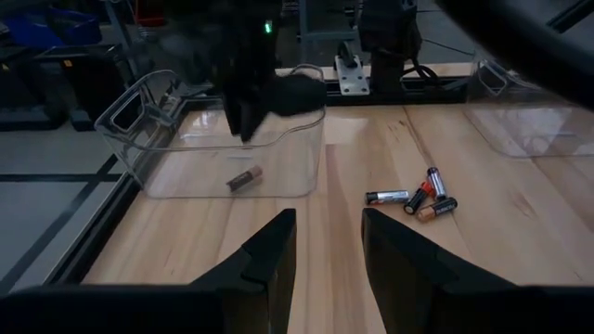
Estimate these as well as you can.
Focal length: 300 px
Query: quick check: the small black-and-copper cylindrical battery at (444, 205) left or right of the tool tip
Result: right
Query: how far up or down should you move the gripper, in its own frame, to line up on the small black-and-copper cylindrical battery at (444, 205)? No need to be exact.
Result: down by 0.10 m
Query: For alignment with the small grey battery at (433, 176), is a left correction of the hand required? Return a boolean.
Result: false
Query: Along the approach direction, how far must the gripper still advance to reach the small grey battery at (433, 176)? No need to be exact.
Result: 0.25 m
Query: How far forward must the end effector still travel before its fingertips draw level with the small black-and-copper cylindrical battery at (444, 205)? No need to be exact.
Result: 0.20 m
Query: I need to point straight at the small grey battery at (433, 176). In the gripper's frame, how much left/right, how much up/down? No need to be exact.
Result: right by 0.15 m; down by 0.08 m
